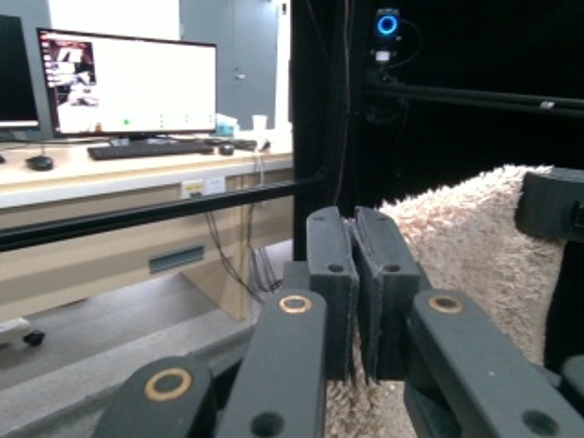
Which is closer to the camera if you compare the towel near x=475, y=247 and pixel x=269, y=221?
towel near x=475, y=247
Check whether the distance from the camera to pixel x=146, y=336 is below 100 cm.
nope
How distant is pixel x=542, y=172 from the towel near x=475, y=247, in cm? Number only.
4.0
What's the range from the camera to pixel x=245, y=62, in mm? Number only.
4604
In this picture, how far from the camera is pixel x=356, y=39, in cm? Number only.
119.6
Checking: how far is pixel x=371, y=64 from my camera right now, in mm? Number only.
1258
